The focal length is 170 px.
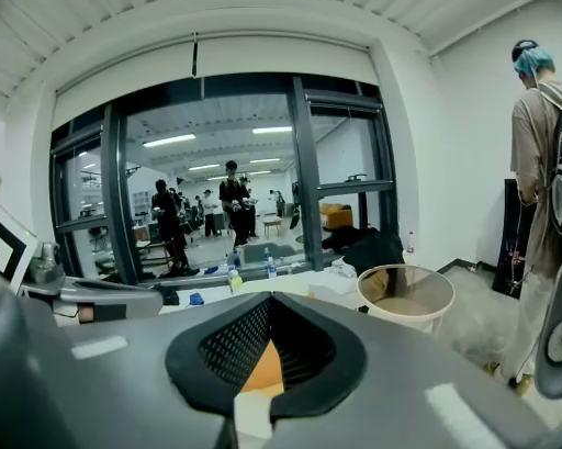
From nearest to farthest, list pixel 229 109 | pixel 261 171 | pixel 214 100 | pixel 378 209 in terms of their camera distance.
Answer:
1. pixel 378 209
2. pixel 214 100
3. pixel 229 109
4. pixel 261 171

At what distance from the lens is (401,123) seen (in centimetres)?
117.3

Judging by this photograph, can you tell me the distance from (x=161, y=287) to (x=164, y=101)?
1638 millimetres

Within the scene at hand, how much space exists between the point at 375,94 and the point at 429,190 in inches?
42.58

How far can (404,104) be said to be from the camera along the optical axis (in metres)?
1.066

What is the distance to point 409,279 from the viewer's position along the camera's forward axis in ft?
3.525

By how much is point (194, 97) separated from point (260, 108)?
2050 millimetres

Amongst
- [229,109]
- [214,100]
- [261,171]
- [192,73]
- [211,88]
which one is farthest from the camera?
[261,171]

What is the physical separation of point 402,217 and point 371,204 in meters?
0.445

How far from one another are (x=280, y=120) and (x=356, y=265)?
3516 millimetres

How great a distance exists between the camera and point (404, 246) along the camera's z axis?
142.3 centimetres

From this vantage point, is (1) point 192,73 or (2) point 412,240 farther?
(2) point 412,240

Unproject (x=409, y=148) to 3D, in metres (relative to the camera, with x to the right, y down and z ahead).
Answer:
(1.140, -0.649, 1.172)

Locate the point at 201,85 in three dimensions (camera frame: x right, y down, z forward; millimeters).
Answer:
(-720, -1266, 1133)

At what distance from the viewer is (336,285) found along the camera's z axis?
1.121 meters

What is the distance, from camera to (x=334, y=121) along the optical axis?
11.492 feet

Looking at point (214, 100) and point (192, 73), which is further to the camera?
point (214, 100)

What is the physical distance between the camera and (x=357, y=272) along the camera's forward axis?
3.861 feet

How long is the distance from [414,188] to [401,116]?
658 mm

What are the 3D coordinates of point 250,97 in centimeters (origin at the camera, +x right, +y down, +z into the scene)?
(-51.5, -222.1, 242.1)

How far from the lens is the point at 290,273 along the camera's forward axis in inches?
49.93

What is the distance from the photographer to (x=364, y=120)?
1504mm

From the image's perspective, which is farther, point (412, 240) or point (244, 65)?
point (412, 240)
